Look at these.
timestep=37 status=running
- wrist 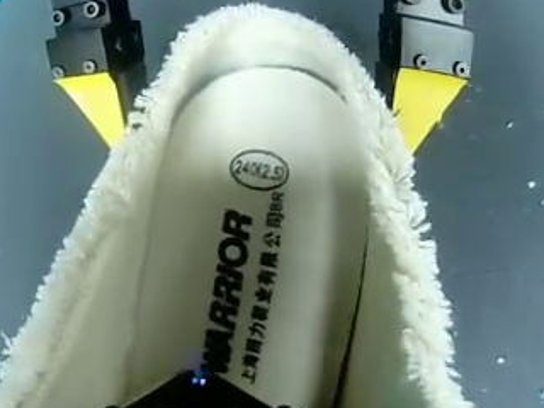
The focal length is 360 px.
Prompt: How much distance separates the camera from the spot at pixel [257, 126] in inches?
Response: 3.9 inches

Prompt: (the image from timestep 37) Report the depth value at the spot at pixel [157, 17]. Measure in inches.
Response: 6.0 inches

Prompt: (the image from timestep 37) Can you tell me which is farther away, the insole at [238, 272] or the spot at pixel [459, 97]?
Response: The spot at pixel [459, 97]

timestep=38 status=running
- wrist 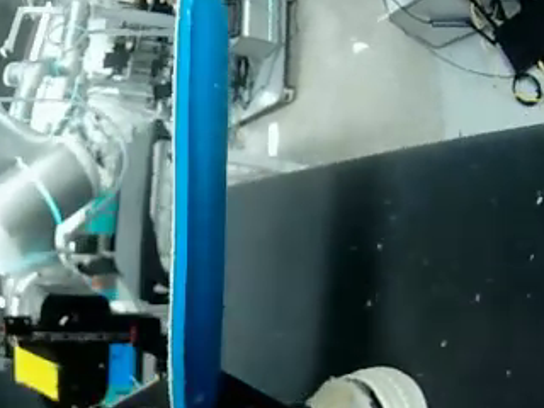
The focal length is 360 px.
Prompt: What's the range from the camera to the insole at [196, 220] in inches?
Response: 2.7 inches

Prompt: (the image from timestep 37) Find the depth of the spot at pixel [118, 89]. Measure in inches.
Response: 3.6 inches

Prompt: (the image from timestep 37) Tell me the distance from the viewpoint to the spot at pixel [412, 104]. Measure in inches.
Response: 3.4 inches

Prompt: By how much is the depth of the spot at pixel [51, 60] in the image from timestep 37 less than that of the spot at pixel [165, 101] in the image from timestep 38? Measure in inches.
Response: 118.6 inches

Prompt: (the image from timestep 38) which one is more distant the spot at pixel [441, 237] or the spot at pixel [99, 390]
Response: The spot at pixel [99, 390]

